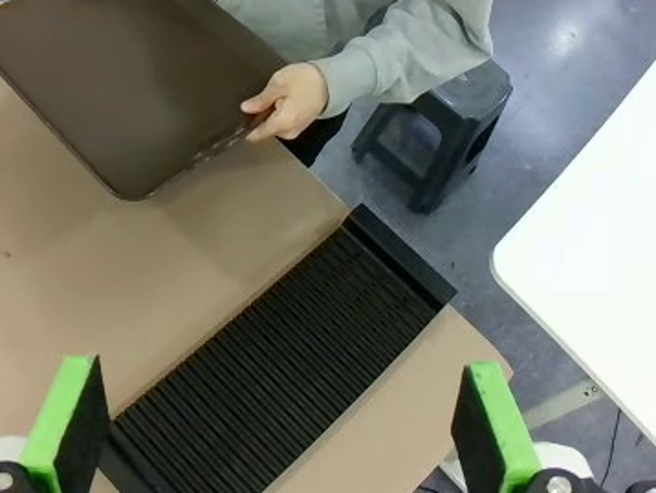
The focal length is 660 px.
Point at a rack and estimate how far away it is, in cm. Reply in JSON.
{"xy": [281, 367], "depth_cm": 78.2}
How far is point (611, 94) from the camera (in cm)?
241.7
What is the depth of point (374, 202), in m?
1.996
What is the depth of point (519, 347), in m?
1.810
